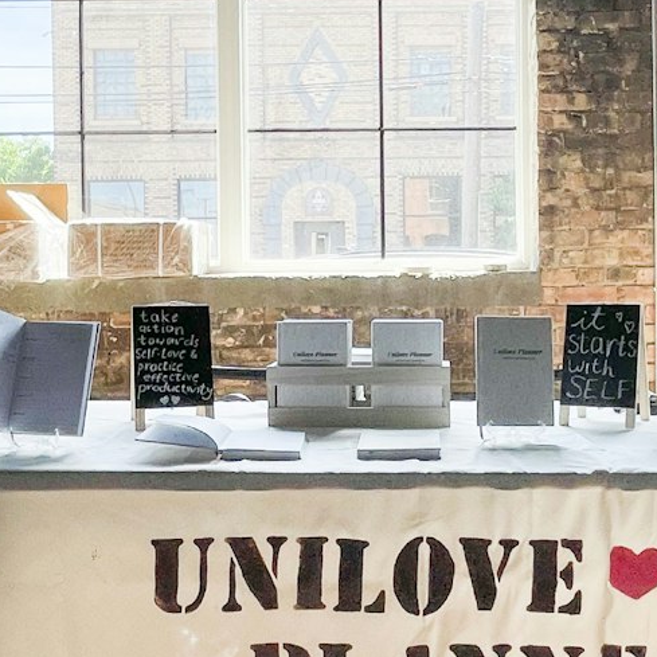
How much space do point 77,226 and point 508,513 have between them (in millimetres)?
2619

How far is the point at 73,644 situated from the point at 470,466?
0.77m

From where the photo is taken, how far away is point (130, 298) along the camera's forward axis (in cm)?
413

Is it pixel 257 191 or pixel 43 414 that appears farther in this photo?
pixel 257 191

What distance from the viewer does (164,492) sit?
2024 mm

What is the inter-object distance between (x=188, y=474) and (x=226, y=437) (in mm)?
239

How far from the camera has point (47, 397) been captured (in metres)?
2.22

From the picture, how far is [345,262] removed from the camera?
14.0 ft

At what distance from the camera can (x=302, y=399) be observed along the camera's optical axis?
2.42 metres

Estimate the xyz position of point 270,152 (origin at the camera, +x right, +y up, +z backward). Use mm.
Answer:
(-221, 684, -4304)

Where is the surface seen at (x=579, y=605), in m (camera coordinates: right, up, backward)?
(0.45, -0.49, -1.95)

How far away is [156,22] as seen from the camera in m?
4.32

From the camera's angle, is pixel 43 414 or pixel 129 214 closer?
pixel 43 414

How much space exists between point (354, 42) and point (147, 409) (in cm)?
224

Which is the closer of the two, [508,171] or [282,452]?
[282,452]

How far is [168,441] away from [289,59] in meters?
2.51

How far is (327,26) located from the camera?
14.0 ft

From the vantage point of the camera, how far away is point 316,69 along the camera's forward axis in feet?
14.0

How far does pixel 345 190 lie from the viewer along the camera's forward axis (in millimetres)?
4267

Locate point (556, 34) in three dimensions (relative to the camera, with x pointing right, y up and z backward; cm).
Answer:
(82, 106, -390)

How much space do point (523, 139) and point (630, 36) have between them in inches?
21.6
